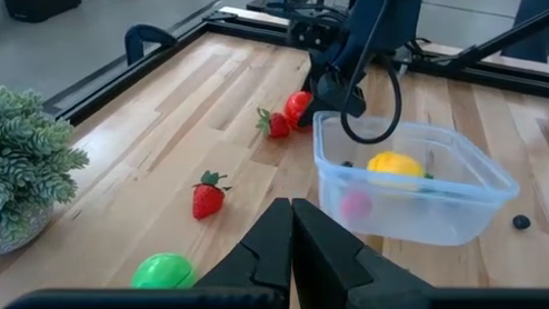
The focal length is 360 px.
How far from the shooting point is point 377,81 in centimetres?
65.1

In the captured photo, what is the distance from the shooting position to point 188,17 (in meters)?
3.370

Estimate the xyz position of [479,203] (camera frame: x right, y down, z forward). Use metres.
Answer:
(0.170, 0.041, 0.301)

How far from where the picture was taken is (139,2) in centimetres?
361.4

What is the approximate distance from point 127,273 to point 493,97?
64.5 cm

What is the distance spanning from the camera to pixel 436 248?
36.4 cm

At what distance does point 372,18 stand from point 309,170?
0.607 feet

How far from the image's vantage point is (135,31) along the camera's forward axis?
0.654 metres

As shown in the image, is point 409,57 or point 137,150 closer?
point 137,150

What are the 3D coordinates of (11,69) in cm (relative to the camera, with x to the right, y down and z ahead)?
(-177.1, -57.3, 234.8)

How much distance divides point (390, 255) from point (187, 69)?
460mm

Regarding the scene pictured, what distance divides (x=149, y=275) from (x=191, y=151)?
208 millimetres

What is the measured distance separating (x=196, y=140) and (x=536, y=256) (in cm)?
39.9

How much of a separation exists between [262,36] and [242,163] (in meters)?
0.408

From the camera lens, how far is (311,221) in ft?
0.288

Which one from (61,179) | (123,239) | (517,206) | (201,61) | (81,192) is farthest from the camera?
(201,61)

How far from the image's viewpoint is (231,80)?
612mm

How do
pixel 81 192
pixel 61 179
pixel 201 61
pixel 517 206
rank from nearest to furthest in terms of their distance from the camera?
pixel 61 179
pixel 81 192
pixel 517 206
pixel 201 61

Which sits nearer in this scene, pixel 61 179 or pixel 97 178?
pixel 61 179

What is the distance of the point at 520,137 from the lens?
54.3 centimetres

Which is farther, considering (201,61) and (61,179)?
(201,61)

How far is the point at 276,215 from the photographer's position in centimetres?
9.2

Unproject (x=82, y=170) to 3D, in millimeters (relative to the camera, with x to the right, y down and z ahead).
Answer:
(-220, 19, 405)
